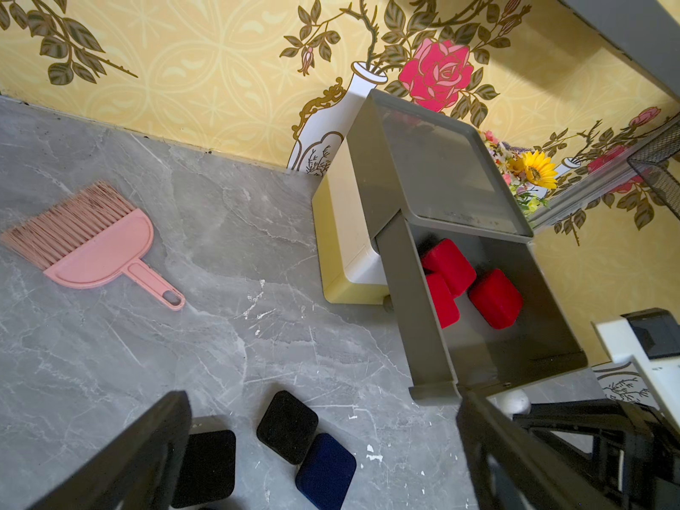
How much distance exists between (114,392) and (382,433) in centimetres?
32.2

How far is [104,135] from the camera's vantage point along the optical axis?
1.310 ft

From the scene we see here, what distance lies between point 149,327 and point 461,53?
0.564 metres

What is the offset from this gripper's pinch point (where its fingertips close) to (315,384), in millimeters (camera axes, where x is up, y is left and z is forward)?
(-112, 26, 284)

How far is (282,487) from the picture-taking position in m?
0.313

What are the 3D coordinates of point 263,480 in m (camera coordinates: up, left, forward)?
(-0.228, 0.084, 0.309)

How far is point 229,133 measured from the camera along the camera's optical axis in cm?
48.1

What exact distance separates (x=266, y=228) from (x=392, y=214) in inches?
9.11

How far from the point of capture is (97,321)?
0.978ft

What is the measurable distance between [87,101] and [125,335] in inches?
13.49

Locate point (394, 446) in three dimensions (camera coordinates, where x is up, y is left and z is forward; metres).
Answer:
(-0.238, -0.071, 0.392)

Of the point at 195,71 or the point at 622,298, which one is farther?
the point at 622,298

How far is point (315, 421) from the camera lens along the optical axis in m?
0.338

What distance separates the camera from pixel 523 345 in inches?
14.40

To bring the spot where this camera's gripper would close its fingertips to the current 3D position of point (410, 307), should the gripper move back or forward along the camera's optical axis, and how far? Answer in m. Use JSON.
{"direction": "forward", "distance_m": 0.175}

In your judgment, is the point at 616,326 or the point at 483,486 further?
the point at 616,326

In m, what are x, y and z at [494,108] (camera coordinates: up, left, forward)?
(0.253, -0.281, 0.540)

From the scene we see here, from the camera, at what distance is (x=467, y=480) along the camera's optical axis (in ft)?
1.372

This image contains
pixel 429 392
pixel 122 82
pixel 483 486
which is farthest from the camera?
pixel 122 82

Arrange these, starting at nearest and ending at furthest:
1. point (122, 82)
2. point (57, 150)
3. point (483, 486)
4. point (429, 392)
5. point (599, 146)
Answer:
point (483, 486) → point (429, 392) → point (57, 150) → point (122, 82) → point (599, 146)

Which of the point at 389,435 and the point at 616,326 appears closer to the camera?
the point at 616,326

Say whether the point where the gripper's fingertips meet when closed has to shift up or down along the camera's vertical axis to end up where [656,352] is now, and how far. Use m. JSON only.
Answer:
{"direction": "down", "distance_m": 0.020}

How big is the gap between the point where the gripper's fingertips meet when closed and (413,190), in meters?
0.257

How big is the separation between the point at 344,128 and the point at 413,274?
1.129 ft

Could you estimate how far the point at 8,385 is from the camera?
0.245 metres

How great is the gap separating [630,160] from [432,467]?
0.694 meters

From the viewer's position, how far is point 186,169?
1.437 feet
